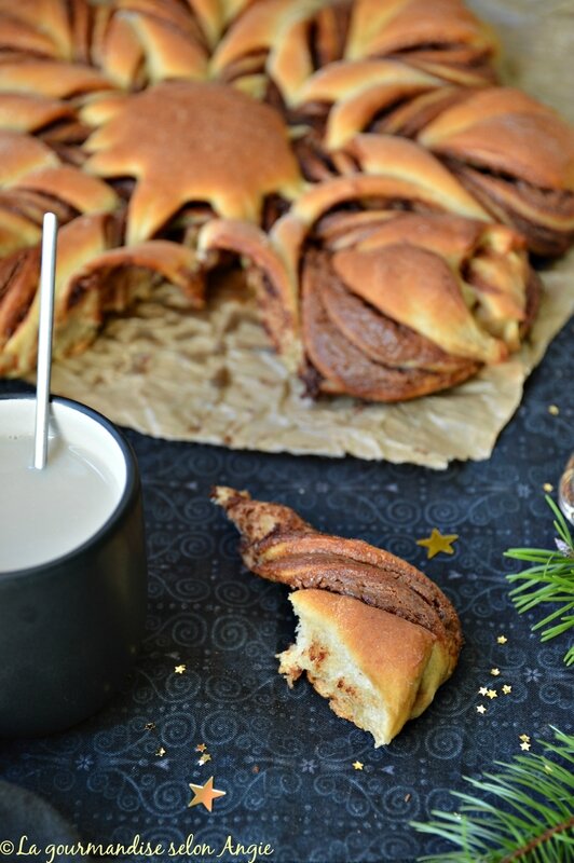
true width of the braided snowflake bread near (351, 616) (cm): 6.5
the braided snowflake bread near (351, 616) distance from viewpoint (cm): 64.6
